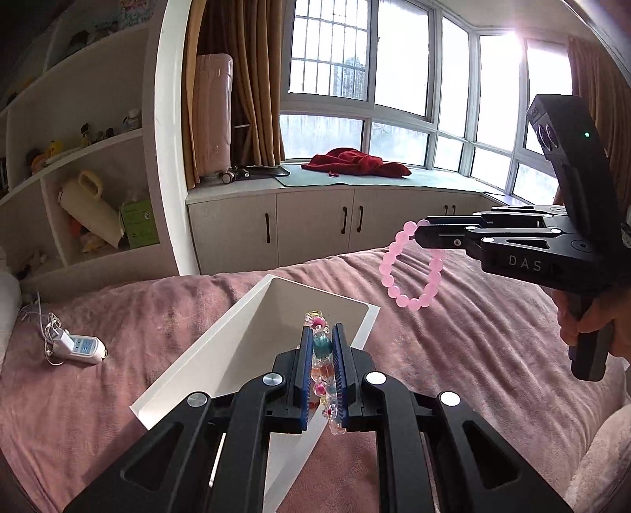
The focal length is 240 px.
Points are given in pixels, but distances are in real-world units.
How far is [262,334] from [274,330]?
0.030 meters

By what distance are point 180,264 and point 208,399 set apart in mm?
665

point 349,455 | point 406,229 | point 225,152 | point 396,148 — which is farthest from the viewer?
point 396,148

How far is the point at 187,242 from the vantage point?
775 mm

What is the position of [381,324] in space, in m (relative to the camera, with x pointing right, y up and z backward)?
(0.114, -0.094, -0.419)

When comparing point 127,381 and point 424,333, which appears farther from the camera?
point 424,333

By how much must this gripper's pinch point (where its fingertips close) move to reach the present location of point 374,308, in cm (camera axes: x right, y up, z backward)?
(7.8, -1.4, -19.3)

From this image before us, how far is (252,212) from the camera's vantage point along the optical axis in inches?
36.20

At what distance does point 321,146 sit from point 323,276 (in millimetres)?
1280

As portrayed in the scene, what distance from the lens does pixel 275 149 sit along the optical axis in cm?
122.7

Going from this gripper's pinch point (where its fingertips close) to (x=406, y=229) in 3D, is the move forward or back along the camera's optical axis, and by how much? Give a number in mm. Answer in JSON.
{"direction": "forward", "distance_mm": 68}

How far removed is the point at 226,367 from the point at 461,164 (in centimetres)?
258.3

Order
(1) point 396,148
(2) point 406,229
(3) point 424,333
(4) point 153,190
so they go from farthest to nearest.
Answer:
(1) point 396,148
(4) point 153,190
(3) point 424,333
(2) point 406,229

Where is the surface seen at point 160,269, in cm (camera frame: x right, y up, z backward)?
(-42.4, 0.8, -55.4)

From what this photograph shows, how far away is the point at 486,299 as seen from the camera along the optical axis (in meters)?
0.451

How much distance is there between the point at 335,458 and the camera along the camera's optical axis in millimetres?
230

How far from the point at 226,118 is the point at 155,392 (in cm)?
104.3

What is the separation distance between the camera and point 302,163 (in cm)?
140.2

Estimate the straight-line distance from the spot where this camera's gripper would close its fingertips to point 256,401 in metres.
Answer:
0.065

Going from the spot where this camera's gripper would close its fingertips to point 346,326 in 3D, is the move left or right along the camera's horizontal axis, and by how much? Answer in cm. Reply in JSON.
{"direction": "right", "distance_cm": 4.4}

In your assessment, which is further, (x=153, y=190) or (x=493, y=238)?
(x=153, y=190)

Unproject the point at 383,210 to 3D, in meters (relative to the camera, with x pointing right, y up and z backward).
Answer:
(0.325, 0.305, -1.140)

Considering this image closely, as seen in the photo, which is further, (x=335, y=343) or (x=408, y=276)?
(x=408, y=276)

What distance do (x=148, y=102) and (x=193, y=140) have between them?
1.426ft

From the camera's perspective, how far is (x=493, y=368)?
31.6 centimetres

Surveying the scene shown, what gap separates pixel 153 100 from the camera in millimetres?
335

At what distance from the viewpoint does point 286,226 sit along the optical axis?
1.007 meters
